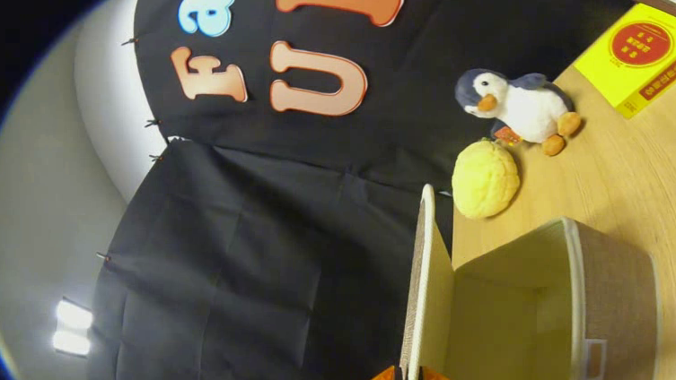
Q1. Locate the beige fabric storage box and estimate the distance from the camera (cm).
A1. (618,336), 11.6 cm

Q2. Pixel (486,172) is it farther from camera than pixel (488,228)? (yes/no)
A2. No

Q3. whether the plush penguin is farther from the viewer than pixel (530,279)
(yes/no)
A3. Yes

